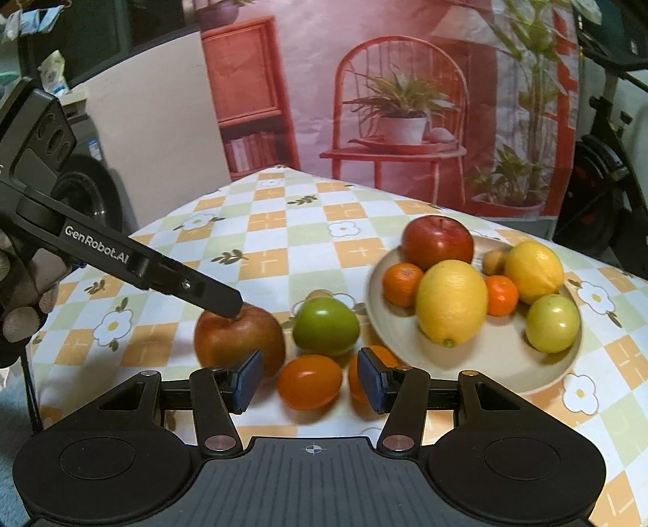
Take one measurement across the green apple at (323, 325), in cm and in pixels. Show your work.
Actual size ≈ 4.5 cm
Edge pixels: (295, 321), (359, 331)
Apparent size = √((359 - 295)² + (331 - 321)²) = 65 px
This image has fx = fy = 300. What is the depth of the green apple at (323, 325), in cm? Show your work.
Depth = focal length · actual size / apparent size = 300 · 4.5 / 65 = 20.8 cm
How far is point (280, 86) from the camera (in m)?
0.696
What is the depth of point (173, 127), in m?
1.013
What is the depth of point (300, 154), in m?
0.824
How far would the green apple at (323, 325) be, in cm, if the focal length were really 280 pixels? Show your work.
Depth = focal length · actual size / apparent size = 280 · 4.5 / 65 = 19.4 cm
